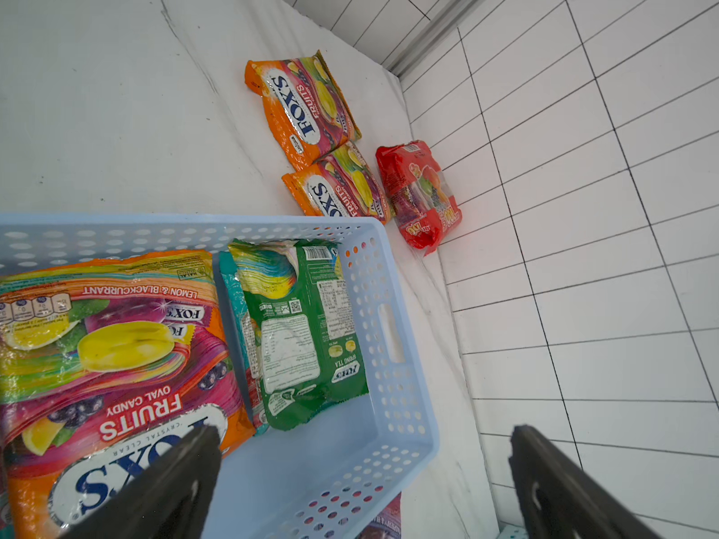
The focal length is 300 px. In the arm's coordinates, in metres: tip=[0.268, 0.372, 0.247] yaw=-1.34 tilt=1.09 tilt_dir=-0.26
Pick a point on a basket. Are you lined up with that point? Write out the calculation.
Basket: pixel (307, 481)
Spot straight below the gripper: (179, 426)
Gap right in the picture ≈ 0.128 m
Gap up in the picture ≈ -0.046 m
Picture right, in the arm's axes = (cos(yaw), sin(yaw)) = (cos(-1.34), sin(-1.34)) = (0.229, -0.973)
Picture up, in the arm's axes = (-sin(yaw), cos(yaw)) = (0.973, 0.229)
Move = gap right · picture right + gap up · picture up = 0.128 · (0.229, -0.973) + (-0.046) · (0.973, 0.229) = (-0.015, -0.135) m
Goal = tip + move = (0.268, 0.372) + (-0.015, -0.135) = (0.253, 0.237) m
Length of the move = √((-0.015)² + (-0.135)²) = 0.136 m
Lined up (within 0.02 m)? 0.136 ≥ 0.02, so no
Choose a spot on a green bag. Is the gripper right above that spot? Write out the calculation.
Green bag: pixel (295, 287)
Spot straight below the gripper: (179, 426)
Gap right in the picture ≈ 0.066 m
Gap up in the picture ≈ 0.121 m
Picture right, in the arm's axes = (cos(yaw), sin(yaw)) = (cos(-1.34), sin(-1.34)) = (0.229, -0.973)
Picture up, in the arm's axes = (-sin(yaw), cos(yaw)) = (0.973, 0.229)
Move = gap right · picture right + gap up · picture up = 0.066 · (0.229, -0.973) + 0.121 · (0.973, 0.229) = (0.133, -0.037) m
Goal = tip + move = (0.268, 0.372) + (0.133, -0.037) = (0.401, 0.335) m
Length of the move = √(0.133² + (-0.037)²) = 0.138 m
Lined up (within 0.02 m)? 0.138 ≥ 0.02, so no
